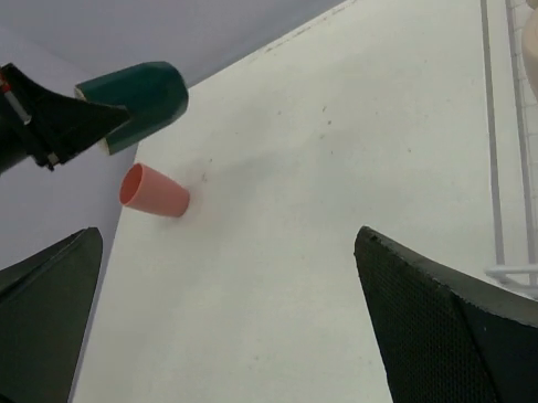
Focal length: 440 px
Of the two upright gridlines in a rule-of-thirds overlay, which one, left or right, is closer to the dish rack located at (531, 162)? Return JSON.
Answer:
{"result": "right"}
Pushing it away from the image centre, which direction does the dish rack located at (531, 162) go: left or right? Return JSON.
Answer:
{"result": "right"}
